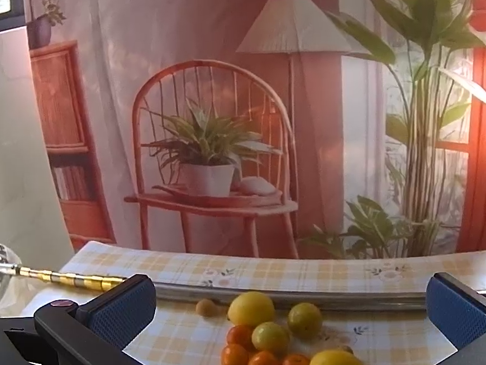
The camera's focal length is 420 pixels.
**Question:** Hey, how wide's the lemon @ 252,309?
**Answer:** Edge to edge, the lemon @ 252,309 spans 6.0 centimeters.

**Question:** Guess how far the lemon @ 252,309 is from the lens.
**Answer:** The distance between the lens and the lemon @ 252,309 is 52.6 centimeters.

